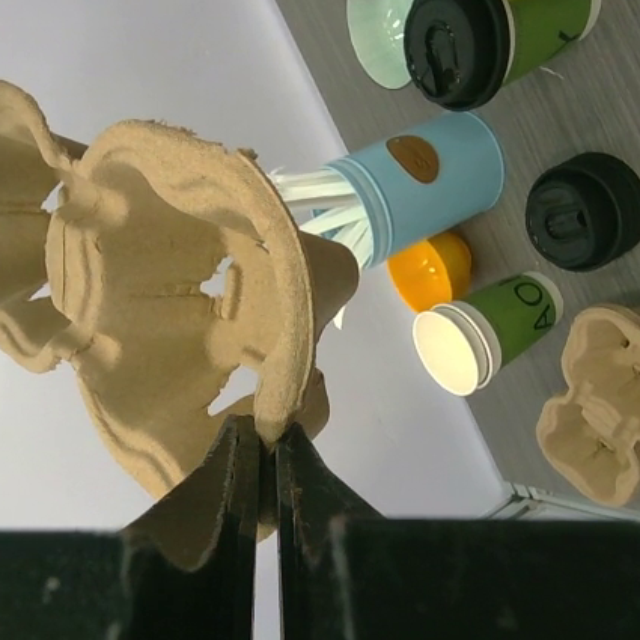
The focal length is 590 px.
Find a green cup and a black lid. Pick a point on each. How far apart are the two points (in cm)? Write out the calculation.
Green cup: pixel (467, 338), depth ≈ 51.8 cm
Black lid: pixel (457, 30), depth ≈ 37.4 cm
Offset in the image plane ≈ 19.9 cm
Depth offset = 51.8 - 37.4 = 14.4 cm
Straight-line distance = √(offset in the image plane² + depth offset²) = √(19.9² + 14.4²) = 24.6 cm
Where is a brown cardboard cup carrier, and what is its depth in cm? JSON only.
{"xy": [160, 332], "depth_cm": 19.7}
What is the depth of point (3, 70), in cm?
69.1
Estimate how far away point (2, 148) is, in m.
0.235
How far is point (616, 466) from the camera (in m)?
0.564
